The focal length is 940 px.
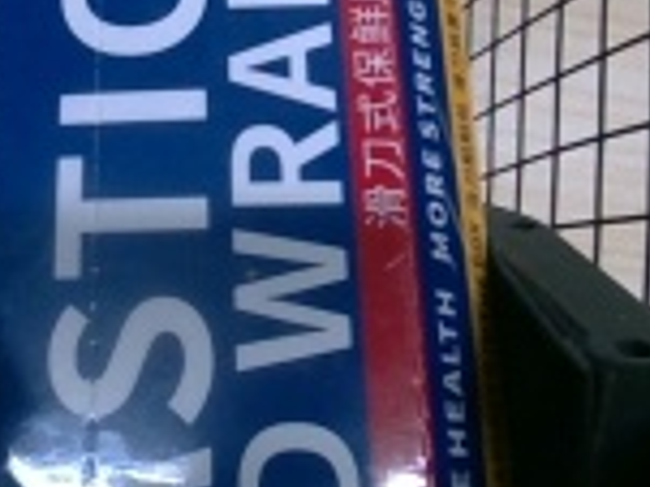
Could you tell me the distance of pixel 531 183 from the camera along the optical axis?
0.223m

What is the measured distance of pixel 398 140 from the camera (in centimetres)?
8.9

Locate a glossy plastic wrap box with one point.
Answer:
(225, 230)

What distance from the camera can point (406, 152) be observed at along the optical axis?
0.089 m

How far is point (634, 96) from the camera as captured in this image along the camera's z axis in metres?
0.231

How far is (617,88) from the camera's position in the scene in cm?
23.0

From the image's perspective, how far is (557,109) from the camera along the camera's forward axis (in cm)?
22.4
